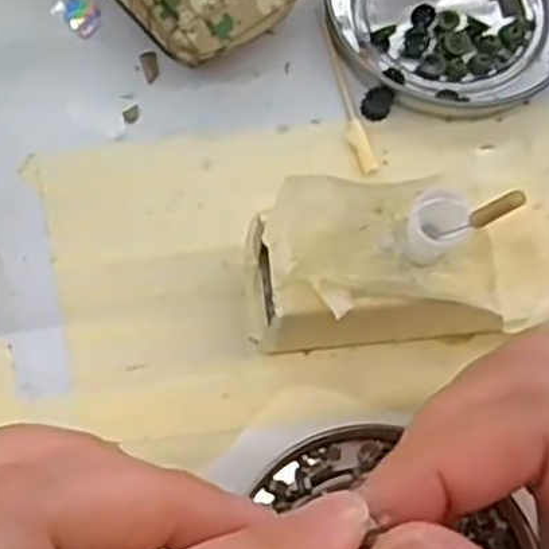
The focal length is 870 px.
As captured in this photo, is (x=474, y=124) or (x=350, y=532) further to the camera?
(x=474, y=124)

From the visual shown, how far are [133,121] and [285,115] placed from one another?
46mm

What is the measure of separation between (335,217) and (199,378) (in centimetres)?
5.8

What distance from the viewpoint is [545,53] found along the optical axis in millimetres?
292

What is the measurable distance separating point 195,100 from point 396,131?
0.061 m

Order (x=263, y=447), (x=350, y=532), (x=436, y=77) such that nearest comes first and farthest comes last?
1. (x=350, y=532)
2. (x=263, y=447)
3. (x=436, y=77)

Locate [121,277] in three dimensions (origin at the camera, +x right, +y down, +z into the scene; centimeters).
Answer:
(-4.4, 0.1, 25.0)

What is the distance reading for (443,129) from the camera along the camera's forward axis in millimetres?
277

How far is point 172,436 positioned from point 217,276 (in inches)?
1.90

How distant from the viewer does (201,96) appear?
27.5 centimetres

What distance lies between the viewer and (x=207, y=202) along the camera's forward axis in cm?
26.1

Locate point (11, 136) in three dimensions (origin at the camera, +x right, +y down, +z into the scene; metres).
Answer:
(-0.080, -0.042, 0.262)

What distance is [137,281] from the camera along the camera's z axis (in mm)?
250

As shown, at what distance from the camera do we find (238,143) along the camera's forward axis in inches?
10.61

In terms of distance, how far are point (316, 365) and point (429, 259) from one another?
4.4 cm

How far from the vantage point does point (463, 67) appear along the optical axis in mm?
286

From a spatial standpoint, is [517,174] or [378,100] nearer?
[517,174]

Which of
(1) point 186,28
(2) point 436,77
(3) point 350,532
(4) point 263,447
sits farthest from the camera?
(2) point 436,77

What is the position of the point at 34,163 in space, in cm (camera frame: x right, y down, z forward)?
(-7.2, -3.3, 26.0)

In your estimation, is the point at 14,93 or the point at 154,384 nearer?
the point at 154,384

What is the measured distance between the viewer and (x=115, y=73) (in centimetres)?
27.5

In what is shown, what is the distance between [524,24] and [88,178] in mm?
145

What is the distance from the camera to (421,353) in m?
0.250
